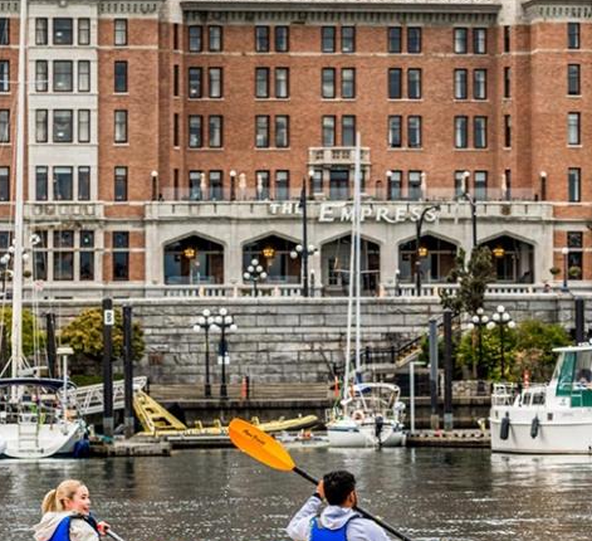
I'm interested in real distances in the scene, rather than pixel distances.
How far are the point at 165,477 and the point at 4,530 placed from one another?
19329 mm

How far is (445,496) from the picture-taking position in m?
63.0

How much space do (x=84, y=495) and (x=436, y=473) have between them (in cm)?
3771

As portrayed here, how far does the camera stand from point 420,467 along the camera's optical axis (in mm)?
76685

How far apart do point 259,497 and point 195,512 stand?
5.44 m

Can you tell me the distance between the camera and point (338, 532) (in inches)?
1435

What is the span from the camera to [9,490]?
6760 cm

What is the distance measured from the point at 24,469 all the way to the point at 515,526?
2726 centimetres

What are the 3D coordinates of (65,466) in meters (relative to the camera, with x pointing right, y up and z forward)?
(-6.98, -5.94, 79.53)

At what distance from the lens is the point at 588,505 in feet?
194

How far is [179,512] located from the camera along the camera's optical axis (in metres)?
58.5

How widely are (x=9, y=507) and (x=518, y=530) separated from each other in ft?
45.5

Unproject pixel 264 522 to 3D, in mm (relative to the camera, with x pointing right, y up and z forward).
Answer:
(-665, -5332, 55343)

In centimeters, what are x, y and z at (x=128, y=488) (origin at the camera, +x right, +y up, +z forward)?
(-430, -561, 6730)

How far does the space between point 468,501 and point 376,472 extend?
13.0 metres

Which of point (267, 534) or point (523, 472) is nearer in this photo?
point (267, 534)

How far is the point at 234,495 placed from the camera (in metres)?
64.8

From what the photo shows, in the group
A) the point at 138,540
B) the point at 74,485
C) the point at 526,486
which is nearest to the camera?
the point at 74,485

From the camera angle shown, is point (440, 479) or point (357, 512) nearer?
point (357, 512)

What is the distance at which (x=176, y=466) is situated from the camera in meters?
78.9

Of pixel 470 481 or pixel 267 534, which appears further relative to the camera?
pixel 470 481

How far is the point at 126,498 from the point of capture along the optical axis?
208 ft

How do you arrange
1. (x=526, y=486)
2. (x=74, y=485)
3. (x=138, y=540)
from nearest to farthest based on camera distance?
(x=74, y=485) → (x=138, y=540) → (x=526, y=486)
